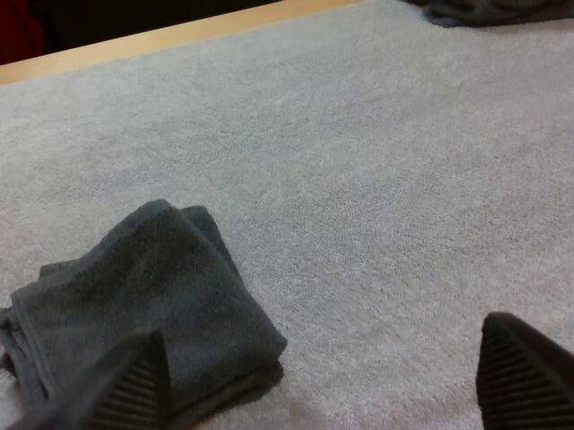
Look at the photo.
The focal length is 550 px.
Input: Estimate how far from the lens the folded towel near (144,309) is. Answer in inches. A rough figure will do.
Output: 14 in
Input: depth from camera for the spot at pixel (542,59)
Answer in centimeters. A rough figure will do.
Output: 57 cm
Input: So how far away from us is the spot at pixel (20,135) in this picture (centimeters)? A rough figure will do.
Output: 57 cm
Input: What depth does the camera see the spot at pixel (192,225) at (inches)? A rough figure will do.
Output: 15 in
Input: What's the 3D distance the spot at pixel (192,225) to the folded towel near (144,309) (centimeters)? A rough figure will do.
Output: 7 cm
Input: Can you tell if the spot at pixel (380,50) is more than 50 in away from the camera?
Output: no
